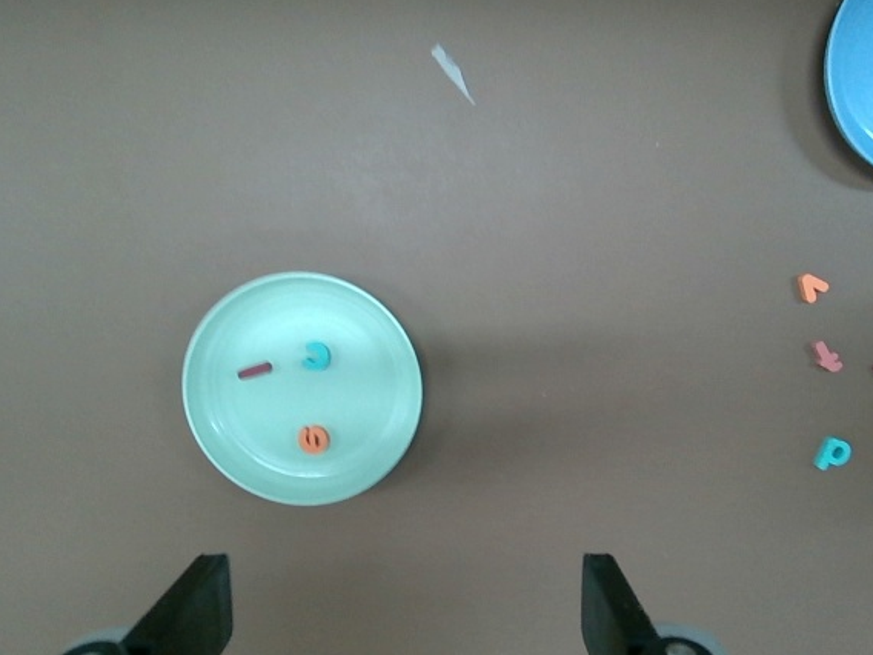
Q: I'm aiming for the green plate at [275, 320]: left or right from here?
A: Left
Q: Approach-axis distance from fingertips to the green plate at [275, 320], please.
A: 346 mm
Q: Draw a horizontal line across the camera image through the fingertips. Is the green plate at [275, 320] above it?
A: Yes
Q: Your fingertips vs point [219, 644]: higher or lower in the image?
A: Higher
